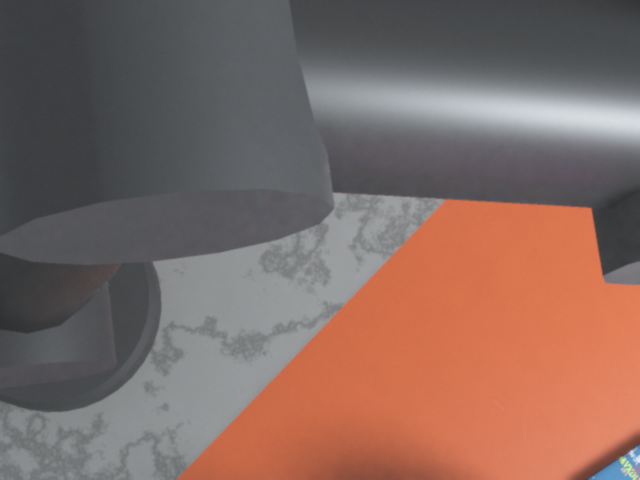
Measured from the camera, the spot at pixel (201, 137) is 39.5 centimeters away.
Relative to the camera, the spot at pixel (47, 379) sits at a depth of 81.4 centimeters.
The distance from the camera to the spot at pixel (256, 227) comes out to 45.3 centimeters.
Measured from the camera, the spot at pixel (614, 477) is 88.1 centimeters away.
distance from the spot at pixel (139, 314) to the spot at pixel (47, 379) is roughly 8.6 centimeters
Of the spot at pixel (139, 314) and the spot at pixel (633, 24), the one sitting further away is the spot at pixel (139, 314).
